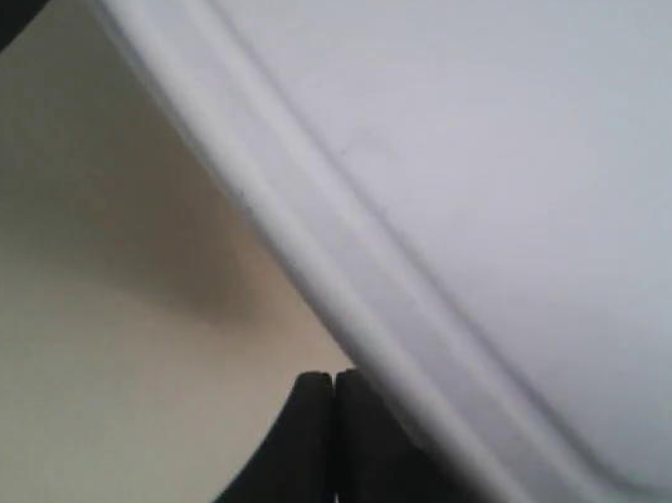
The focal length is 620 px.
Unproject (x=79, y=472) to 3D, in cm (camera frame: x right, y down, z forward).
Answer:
(-6.6, 5.7, 16.0)

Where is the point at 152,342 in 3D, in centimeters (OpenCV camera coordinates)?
(-4.8, 2.4, 16.4)

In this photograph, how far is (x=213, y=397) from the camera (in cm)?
16.0

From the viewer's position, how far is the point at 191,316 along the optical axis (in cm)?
16.4

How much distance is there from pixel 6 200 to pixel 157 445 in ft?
0.265

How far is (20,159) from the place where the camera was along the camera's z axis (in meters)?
0.175

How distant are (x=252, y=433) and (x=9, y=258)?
0.272 feet

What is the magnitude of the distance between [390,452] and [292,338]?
0.076 m

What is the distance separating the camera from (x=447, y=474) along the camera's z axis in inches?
3.27

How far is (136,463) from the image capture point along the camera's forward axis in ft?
0.521

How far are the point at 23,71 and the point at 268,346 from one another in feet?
0.352

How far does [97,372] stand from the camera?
163mm

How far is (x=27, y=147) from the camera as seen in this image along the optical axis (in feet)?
0.575

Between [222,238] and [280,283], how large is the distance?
0.066 ft

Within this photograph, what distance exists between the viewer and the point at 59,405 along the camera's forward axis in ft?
0.534

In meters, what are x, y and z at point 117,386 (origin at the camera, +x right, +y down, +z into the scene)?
(-0.057, 0.035, 0.162)

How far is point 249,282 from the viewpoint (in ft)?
0.537

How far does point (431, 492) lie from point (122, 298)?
0.376 ft
